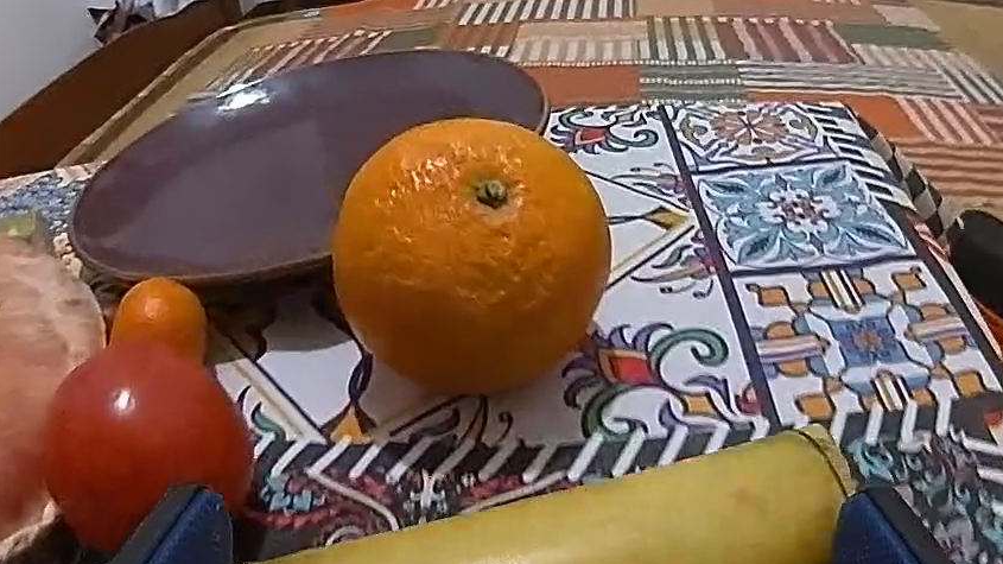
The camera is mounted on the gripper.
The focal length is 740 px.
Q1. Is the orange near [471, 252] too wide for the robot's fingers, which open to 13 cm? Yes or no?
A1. no

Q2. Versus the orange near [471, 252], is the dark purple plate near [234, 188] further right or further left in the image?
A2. left

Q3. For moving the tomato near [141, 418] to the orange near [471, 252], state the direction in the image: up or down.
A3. up

